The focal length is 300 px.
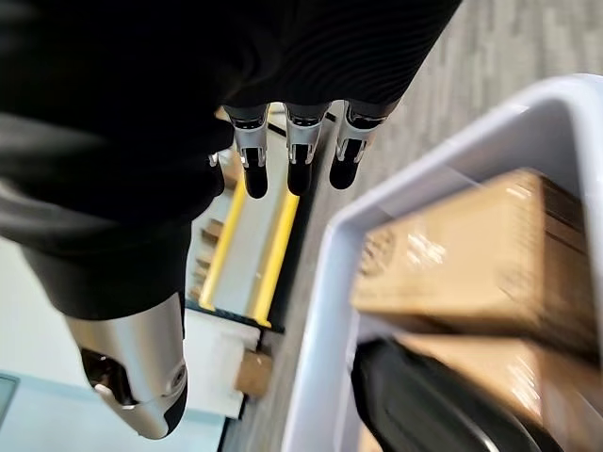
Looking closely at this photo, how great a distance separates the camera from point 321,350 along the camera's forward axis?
0.405m

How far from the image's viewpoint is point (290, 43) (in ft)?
0.213

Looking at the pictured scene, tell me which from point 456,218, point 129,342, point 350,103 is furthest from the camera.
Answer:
point 456,218

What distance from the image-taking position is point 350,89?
8.5cm

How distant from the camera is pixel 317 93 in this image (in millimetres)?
85

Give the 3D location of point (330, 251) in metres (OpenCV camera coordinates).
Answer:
(0.062, 0.017, 0.430)

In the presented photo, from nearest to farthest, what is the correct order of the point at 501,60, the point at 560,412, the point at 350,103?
the point at 350,103
the point at 560,412
the point at 501,60

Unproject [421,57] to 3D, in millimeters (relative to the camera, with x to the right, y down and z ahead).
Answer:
(36, -49, 79)

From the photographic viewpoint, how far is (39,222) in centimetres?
4.9

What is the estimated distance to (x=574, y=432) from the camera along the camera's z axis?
0.569ft

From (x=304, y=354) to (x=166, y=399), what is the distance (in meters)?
0.339

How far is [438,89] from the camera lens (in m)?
0.925

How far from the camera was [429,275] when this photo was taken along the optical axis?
0.925ft

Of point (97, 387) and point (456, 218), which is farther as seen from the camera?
point (456, 218)

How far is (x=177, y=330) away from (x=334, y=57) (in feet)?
0.265

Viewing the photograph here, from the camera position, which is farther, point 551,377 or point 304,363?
point 304,363

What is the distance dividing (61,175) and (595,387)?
0.299m

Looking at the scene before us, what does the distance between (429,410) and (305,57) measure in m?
0.258

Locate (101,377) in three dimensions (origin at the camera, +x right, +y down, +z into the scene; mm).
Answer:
(-46, 34, 73)

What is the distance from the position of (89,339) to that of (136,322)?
0.036ft

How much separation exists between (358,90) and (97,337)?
0.092m

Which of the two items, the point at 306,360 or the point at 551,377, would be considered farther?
the point at 306,360

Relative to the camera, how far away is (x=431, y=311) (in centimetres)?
27.0
